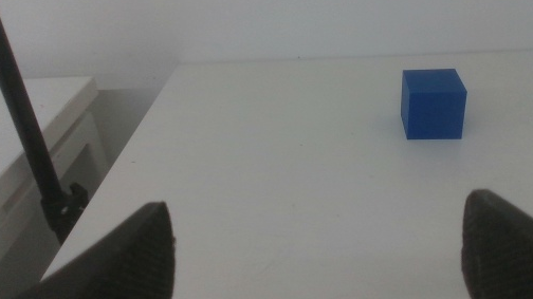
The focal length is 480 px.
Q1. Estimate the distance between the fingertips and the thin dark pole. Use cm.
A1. 39.6 cm

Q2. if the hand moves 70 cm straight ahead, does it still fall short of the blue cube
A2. no

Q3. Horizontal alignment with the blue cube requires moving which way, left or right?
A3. right

